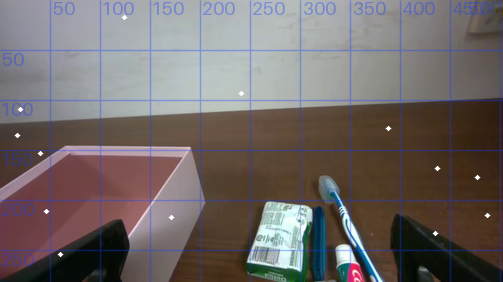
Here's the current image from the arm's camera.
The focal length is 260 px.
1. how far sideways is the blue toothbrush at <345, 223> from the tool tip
right by 4 inches
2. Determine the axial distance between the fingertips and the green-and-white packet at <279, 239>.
5 inches
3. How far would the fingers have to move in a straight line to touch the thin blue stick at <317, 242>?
8 inches
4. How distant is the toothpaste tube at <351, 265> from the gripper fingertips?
7 inches
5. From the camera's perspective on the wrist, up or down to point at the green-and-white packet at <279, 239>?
down
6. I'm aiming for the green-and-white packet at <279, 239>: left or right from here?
right
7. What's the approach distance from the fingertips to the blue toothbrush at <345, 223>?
6 inches
